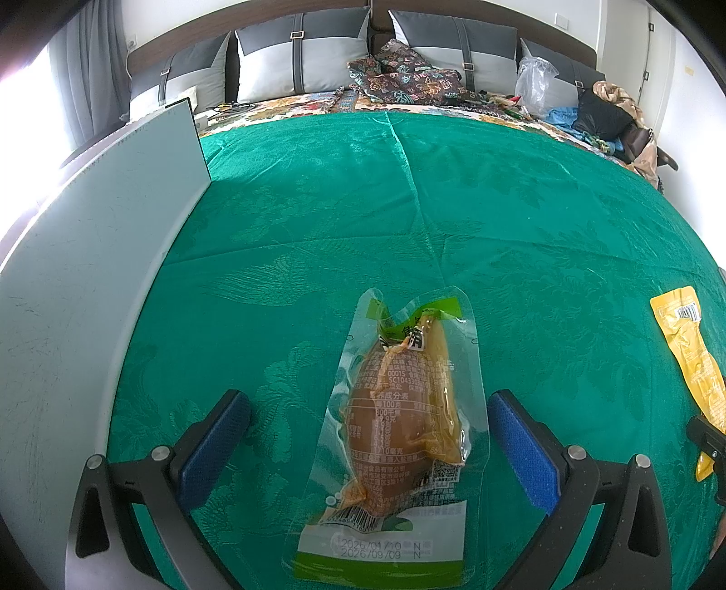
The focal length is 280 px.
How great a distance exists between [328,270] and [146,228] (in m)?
0.14

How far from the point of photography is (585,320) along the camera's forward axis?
13.4cm

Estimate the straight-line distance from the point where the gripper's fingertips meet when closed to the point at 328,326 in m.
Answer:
0.03

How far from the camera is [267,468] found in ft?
0.31

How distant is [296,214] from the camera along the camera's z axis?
189 mm

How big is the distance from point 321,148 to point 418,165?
110mm

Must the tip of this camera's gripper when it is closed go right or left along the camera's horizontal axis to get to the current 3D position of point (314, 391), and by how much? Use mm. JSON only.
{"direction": "left", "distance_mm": 22}

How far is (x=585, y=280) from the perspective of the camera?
15.3 centimetres

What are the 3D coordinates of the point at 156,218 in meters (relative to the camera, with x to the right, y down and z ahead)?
(-0.154, -0.069, 0.154)

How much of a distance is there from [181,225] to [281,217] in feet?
0.30

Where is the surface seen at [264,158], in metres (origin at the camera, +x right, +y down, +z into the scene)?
(-0.112, -0.169, 0.260)

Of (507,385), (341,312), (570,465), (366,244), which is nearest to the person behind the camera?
(570,465)

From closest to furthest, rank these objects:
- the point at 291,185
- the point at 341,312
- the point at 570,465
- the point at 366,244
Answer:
the point at 570,465, the point at 341,312, the point at 366,244, the point at 291,185

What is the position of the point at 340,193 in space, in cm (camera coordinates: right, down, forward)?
(-2.0, -9.4, 20.6)

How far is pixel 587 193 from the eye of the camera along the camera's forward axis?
0.24m

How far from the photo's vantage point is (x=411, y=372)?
0.09 metres

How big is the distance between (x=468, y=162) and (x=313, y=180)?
0.16 m

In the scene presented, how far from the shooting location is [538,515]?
7.7 centimetres

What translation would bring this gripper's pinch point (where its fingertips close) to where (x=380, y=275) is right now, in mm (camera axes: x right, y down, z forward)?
(8, -55, 22)

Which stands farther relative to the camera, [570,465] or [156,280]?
[156,280]

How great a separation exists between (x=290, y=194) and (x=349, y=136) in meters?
0.15

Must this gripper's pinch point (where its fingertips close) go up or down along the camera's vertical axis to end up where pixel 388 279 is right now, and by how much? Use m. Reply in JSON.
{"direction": "up", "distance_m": 0.053}

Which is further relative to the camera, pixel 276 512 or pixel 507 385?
pixel 507 385

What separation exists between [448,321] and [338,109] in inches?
30.14

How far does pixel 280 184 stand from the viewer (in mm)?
218

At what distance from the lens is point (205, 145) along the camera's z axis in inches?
12.76

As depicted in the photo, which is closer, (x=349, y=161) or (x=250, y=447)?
(x=250, y=447)
